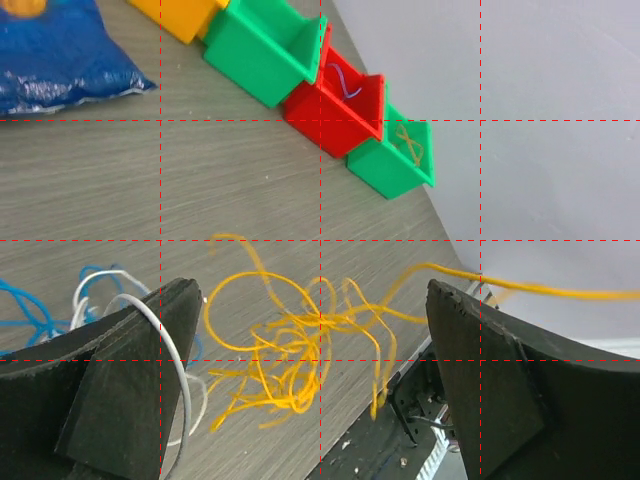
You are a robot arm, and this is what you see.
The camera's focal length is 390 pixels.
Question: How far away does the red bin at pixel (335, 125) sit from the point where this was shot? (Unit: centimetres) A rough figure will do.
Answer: 51 centimeters

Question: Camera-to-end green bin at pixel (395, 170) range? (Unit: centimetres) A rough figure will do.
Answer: 57 centimeters

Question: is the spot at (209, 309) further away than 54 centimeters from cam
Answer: no

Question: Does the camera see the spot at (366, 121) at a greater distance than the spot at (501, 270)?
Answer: no

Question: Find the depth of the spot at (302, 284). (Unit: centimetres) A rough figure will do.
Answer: 44 centimeters

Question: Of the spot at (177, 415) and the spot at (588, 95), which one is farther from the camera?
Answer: the spot at (588, 95)

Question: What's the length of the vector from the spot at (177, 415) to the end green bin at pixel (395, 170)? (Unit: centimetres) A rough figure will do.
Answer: 42 centimeters

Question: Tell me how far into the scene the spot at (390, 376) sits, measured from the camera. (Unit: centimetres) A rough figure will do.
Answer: 49 centimeters

